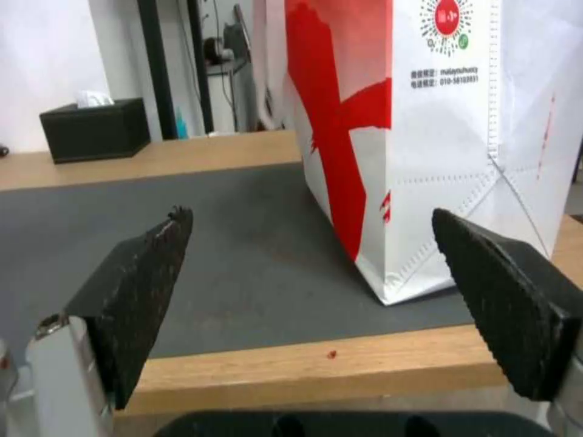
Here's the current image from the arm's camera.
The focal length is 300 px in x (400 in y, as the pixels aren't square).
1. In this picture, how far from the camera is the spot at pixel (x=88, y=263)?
approx. 39.3 centimeters
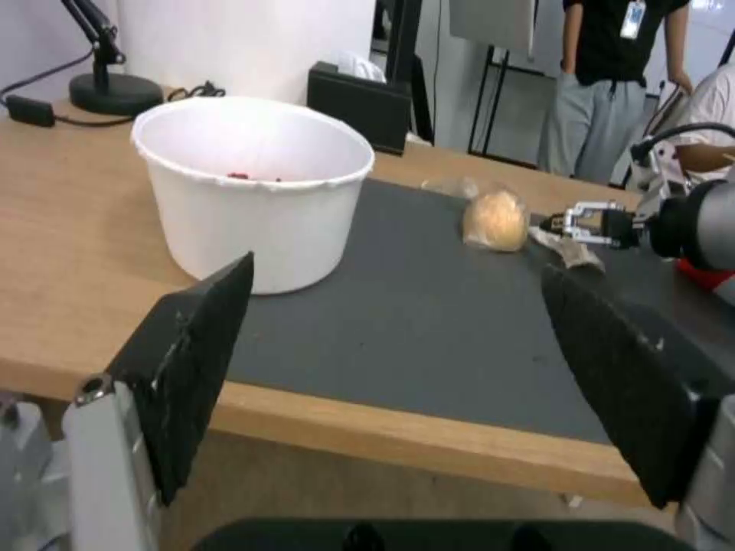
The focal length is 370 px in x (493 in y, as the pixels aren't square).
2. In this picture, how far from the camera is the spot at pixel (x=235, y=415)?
approx. 26.7 centimeters
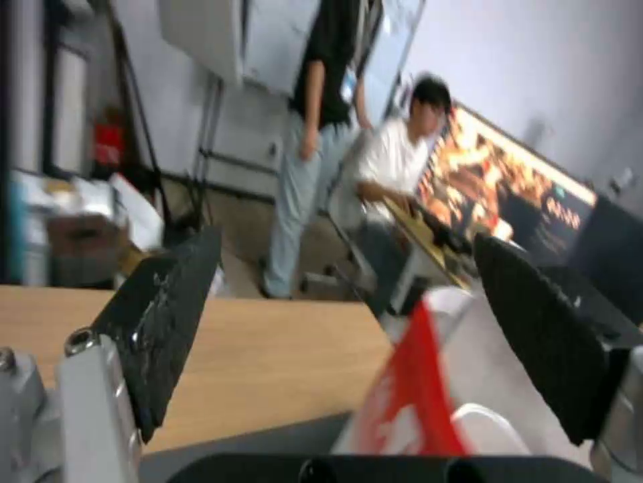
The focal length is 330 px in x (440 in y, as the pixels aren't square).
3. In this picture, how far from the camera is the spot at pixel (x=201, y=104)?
approx. 263.3 centimeters
